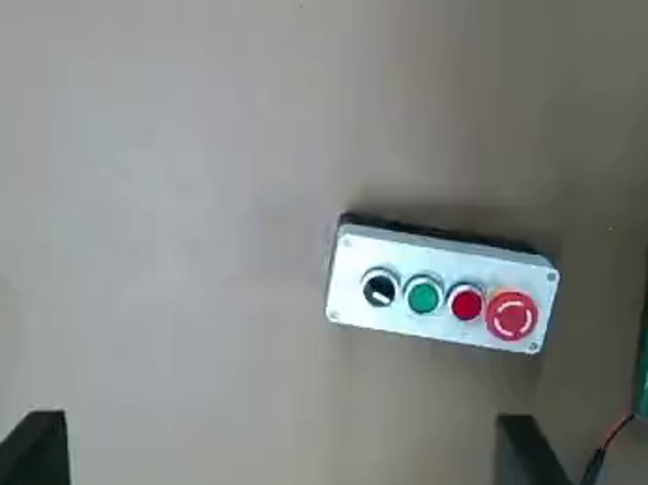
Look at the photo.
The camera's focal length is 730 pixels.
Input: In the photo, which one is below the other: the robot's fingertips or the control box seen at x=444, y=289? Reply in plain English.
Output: In the photo, the robot's fingertips are below the control box seen at x=444, y=289.
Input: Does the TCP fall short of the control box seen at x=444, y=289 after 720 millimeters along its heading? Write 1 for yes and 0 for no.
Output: 0
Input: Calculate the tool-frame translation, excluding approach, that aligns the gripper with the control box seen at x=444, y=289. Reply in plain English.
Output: It's 92 millimeters right and 75 millimeters down in the gripper's frame.
